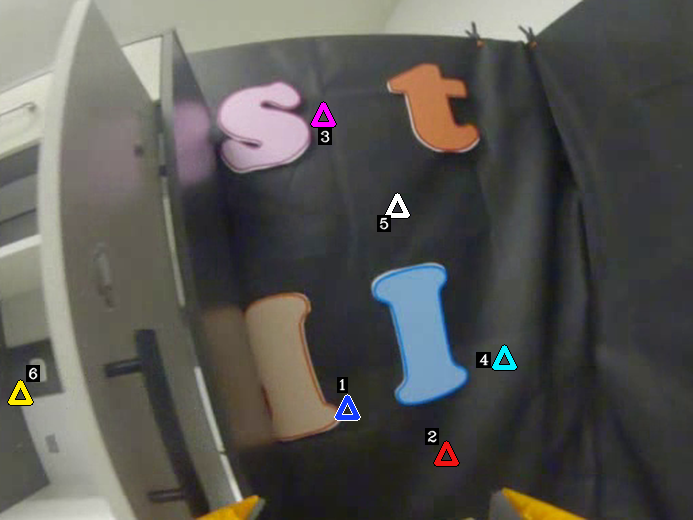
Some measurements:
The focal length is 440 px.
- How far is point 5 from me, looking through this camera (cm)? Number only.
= 90.0
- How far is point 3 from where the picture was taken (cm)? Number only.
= 92.2
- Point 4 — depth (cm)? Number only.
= 87.1
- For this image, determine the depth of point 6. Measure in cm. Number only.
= 66.5
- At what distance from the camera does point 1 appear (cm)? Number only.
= 81.5
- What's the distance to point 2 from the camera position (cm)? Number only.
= 82.9
